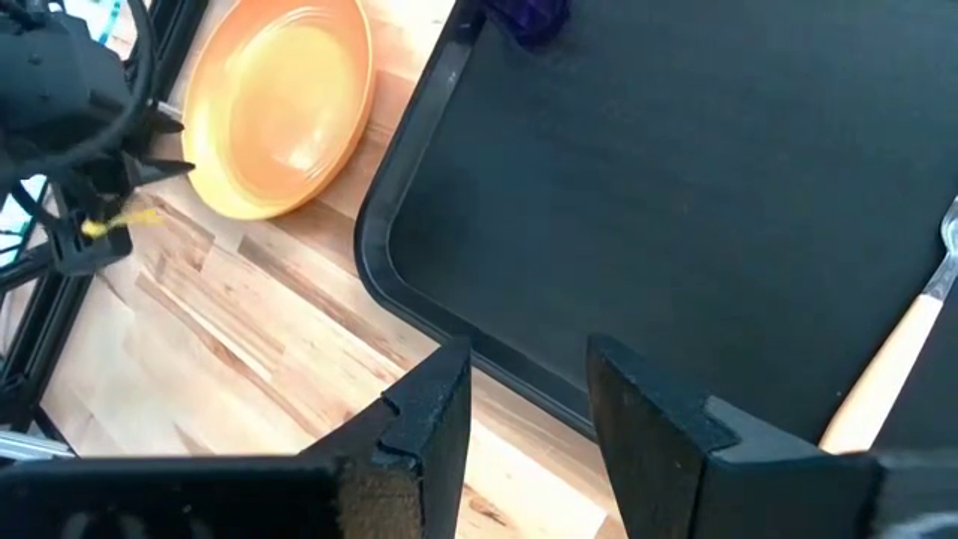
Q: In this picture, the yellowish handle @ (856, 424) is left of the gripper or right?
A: Right.
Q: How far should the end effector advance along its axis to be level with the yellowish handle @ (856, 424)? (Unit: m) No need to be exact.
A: 0.13 meters.
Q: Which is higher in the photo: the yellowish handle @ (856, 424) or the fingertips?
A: The fingertips.
